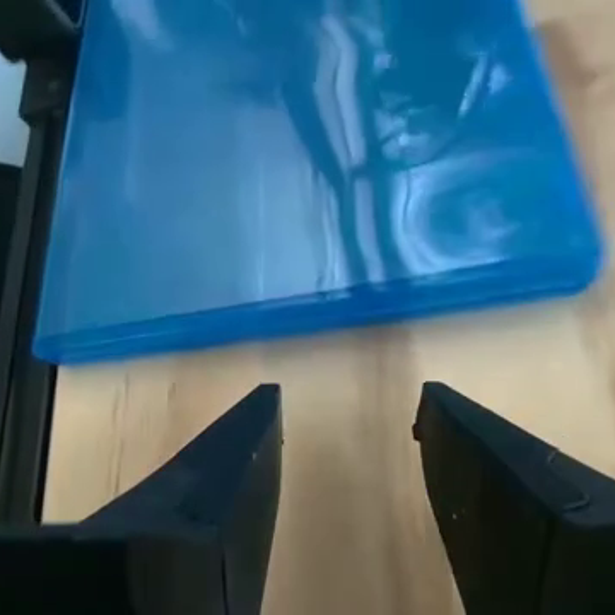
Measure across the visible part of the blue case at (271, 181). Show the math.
True size: about 15.8 cm
Edges: (60, 181), (579, 181)
Apparent size = 579 - 60 = 519 px
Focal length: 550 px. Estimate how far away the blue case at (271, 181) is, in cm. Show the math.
Distance = focal length * true size / apparent size = 550 * 15.8 / 519 = 16.7 cm
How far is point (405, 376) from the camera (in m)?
0.130
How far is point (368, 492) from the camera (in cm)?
12.1
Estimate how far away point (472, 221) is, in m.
0.146
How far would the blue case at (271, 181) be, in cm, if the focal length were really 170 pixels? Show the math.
Distance = focal length * true size / apparent size = 170 * 15.8 / 519 = 5.2 cm
